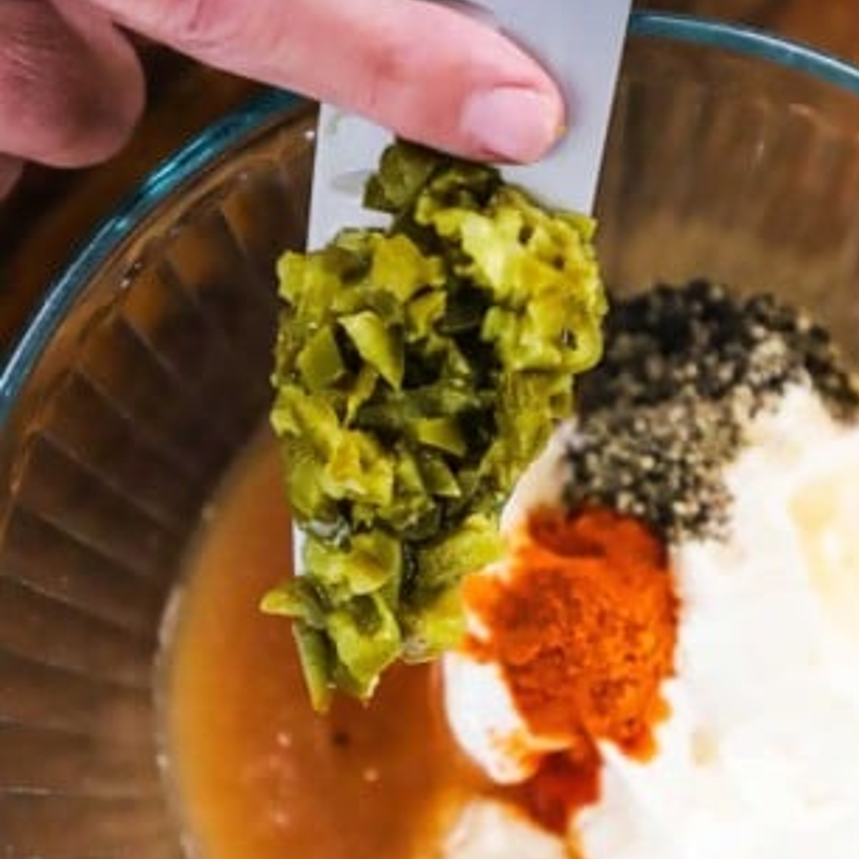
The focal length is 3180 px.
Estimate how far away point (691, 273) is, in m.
0.557
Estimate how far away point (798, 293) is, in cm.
55.5
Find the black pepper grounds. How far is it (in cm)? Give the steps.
Location: (691, 400)
Edge pixels: (565, 498), (801, 313)
Span in the image = sqrt((801 - 565)^2 + (498 - 313)^2) = 300 px
Physical span: about 5.1 cm
Depth = focal length * physical span / span in the image = 3180 * 5.1 / 300 = 54.1 cm
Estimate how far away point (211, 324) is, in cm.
54.7
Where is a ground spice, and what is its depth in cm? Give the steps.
Location: (579, 641)
Edge pixels: (560, 826), (582, 512)
Span in the image = sqrt((582 - 560)^2 + (826 - 512)^2) = 315 px
Physical span: about 5.1 cm
Depth = focal length * physical span / span in the image = 3180 * 5.1 / 315 = 51.5 cm
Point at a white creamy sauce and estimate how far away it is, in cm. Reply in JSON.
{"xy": [784, 708], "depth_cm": 51.7}
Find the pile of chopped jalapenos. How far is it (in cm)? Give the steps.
Location: (416, 402)
Edge pixels: (327, 706), (484, 167)
Span in the image = sqrt((484 - 327)^2 + (706 - 167)^2) = 561 px
Physical span: about 7.8 cm
Depth = focal length * physical span / span in the image = 3180 * 7.8 / 561 = 44.2 cm
